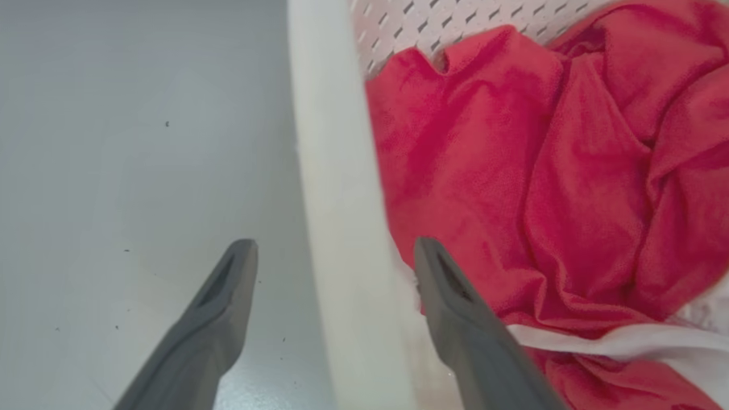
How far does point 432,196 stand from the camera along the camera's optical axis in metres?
0.19

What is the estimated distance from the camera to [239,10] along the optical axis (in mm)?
205

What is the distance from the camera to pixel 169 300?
0.19m

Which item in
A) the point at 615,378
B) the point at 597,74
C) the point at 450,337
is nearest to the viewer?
the point at 450,337

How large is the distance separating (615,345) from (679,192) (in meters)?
0.07

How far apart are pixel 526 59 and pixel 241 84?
14.5cm

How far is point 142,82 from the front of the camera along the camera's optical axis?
0.19 metres

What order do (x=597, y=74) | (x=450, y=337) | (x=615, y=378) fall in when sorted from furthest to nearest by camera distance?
(x=597, y=74), (x=615, y=378), (x=450, y=337)

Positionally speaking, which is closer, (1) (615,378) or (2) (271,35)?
(1) (615,378)

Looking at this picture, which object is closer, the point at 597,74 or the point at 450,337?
the point at 450,337

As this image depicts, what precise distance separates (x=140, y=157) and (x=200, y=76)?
0.172 ft

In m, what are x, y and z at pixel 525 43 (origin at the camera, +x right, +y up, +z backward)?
(0.079, 0.079, -0.192)

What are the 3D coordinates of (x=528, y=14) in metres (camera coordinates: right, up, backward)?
(0.080, 0.093, -0.192)

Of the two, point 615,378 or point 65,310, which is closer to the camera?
point 615,378

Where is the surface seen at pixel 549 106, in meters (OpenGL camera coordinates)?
(0.091, 0.048, -0.195)

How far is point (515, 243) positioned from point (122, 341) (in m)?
0.20

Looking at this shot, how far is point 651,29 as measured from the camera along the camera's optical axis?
182 mm

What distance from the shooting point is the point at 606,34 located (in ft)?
0.61

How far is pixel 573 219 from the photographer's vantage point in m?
0.18

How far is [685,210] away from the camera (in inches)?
6.41

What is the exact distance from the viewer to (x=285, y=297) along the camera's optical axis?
205 mm

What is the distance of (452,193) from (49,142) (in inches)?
7.97

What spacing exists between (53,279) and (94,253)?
0.02m
